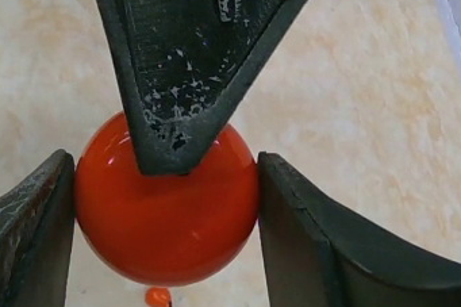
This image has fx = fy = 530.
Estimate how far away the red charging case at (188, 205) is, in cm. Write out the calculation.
Physical span ≈ 4.7 cm
Edge pixels: (74, 193), (257, 213)
Apparent span = √((257 − 74)² + (213 − 193)²) = 184 px
Depth = focal length × physical span ÷ apparent span = 530 × 4.7 ÷ 184 = 13.5 cm
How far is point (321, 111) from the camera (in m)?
0.490
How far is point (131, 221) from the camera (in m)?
0.130
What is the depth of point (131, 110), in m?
0.106
